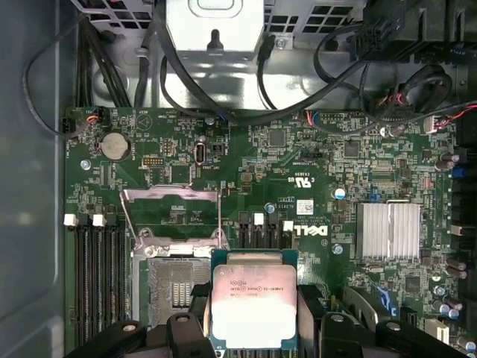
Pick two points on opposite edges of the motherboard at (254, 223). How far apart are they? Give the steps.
Physical size: about 29.6 cm
Edge pixels: (66, 230), (450, 217)
Size in pixels = sqrt((450 - 66)^2 + (230 - 217)^2) = 384 px
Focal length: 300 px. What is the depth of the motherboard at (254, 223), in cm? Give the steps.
Depth = focal length * physical size / size in pixels = 300 * 29.6 / 384 = 23.1 cm
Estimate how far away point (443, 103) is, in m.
0.249
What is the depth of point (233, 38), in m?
0.145
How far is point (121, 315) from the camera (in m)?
0.228
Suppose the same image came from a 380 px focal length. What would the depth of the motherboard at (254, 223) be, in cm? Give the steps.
Depth = focal length * physical size / size in pixels = 380 * 29.6 / 384 = 29.3 cm
